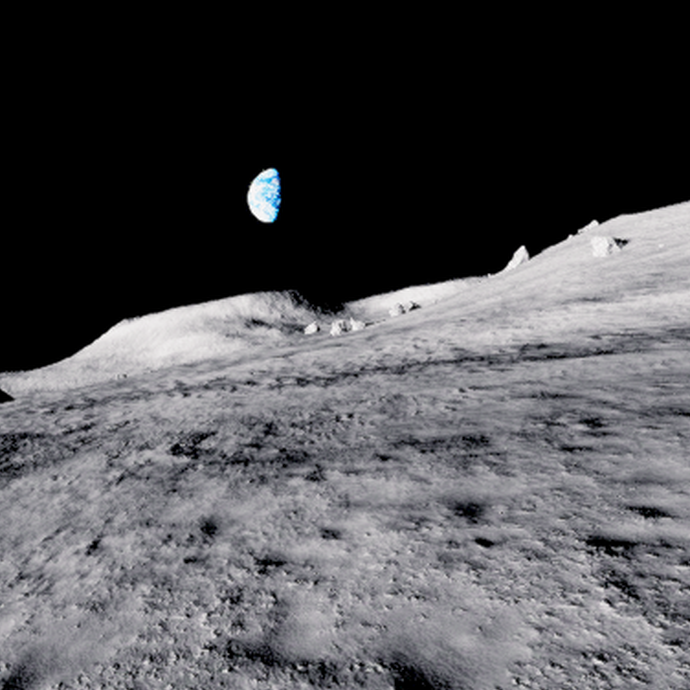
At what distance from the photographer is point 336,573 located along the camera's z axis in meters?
6.79

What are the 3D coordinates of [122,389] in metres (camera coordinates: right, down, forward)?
(-25.06, 5.39, 65.19)

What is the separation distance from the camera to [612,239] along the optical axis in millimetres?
65337

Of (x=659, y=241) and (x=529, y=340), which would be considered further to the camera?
(x=659, y=241)

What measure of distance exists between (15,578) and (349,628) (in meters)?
6.02

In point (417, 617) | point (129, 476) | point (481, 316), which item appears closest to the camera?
point (417, 617)

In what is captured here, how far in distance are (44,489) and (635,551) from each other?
14.6 meters

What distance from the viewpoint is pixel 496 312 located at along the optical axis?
167 ft

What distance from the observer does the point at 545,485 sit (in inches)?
340

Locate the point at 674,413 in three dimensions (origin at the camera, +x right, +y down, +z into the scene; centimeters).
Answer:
(644, 142, 1153)

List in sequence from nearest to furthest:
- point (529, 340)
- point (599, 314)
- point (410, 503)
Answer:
1. point (410, 503)
2. point (529, 340)
3. point (599, 314)

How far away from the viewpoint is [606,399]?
553 inches

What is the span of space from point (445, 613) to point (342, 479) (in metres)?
5.63

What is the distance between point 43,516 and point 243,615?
8246mm

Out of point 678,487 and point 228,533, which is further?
point 228,533

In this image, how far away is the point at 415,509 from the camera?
28.2ft

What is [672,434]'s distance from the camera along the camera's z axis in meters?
10.2

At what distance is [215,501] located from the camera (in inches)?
433

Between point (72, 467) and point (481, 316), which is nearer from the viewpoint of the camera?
point (72, 467)

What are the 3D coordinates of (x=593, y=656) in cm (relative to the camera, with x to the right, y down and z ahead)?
(194, 245, 441)

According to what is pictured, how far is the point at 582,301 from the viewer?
4287 cm

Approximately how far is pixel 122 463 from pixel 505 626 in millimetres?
14660

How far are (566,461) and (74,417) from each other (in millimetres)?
35957
